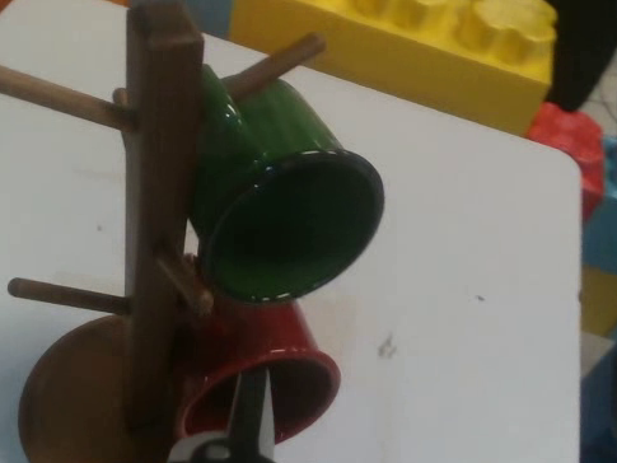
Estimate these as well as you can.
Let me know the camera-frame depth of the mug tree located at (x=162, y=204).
The camera is separated from the mug tree located at (x=162, y=204) by 332 millimetres.

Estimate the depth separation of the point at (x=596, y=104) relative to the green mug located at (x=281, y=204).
The depth gap between the green mug located at (x=281, y=204) and the farther point at (x=596, y=104) is 1567 millimetres.

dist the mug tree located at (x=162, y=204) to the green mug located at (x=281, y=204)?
The estimated distance from the green mug located at (x=281, y=204) to the mug tree located at (x=162, y=204) is 73 millimetres.

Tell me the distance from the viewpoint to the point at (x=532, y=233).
Looking through the camera, the point at (x=532, y=233) is about 715 millimetres away.

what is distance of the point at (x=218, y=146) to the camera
The point at (x=218, y=146) has a depth from the camera of 319 millimetres.

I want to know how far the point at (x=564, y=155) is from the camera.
In this image, the depth of the point at (x=564, y=155) is roughly 801 millimetres.

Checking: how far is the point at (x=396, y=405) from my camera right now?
From the look of it, the point at (x=396, y=405) is 561 millimetres from the camera.

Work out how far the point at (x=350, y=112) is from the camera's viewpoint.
The point at (x=350, y=112) lies at roughly 775 millimetres from the camera.

